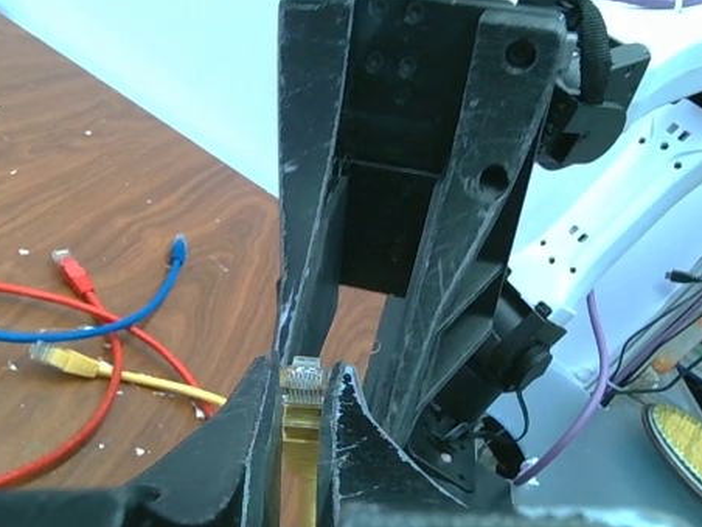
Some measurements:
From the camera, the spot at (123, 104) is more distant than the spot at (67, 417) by 0.395 metres.
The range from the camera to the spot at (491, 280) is 0.194 metres.
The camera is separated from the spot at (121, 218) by 0.550 metres.
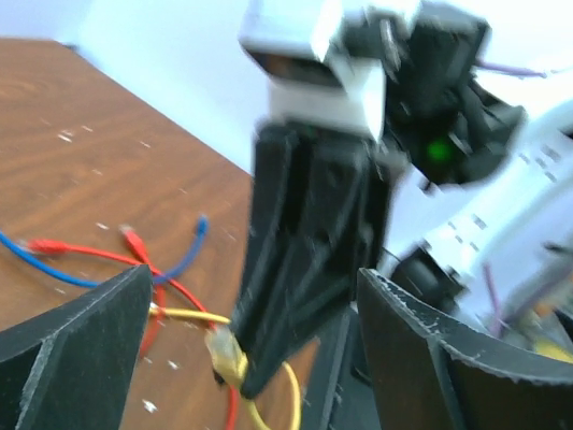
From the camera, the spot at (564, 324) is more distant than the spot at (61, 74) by 0.437 metres.
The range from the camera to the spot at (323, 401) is 0.443 metres.
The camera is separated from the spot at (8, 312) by 0.332 metres.
